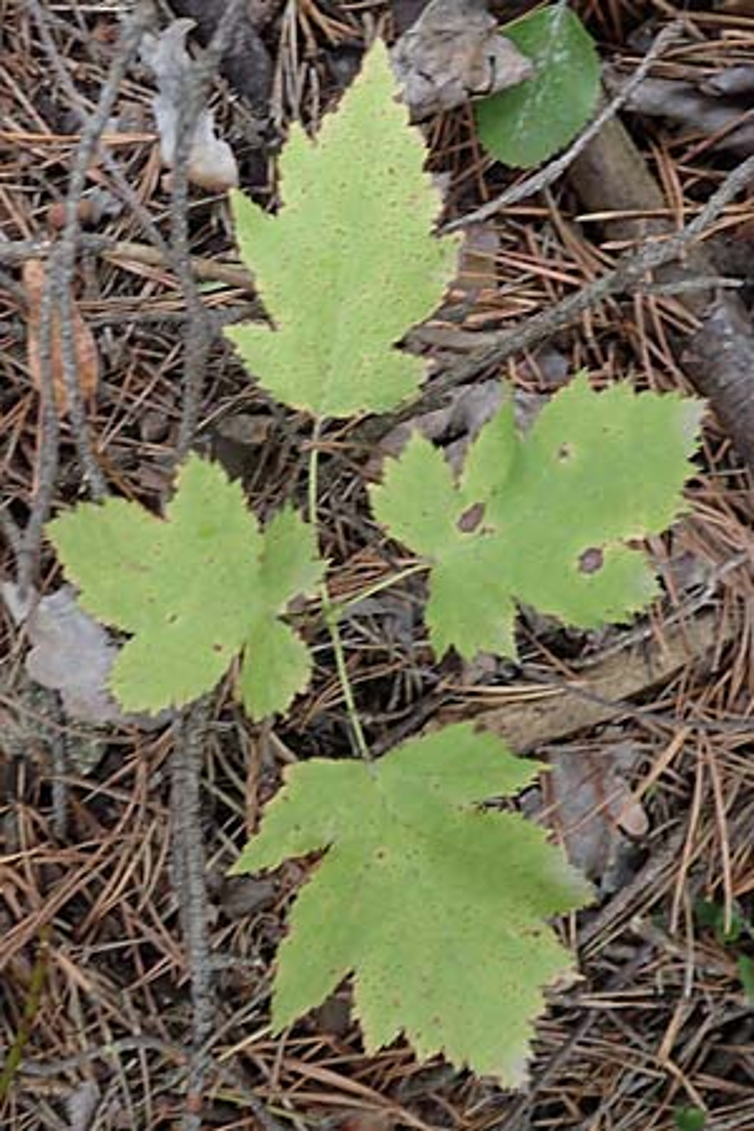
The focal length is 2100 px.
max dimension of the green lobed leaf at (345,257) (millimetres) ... 67
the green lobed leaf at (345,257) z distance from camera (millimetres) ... 372
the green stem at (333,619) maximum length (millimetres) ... 63
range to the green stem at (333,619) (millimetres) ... 389
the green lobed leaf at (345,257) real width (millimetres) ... 38
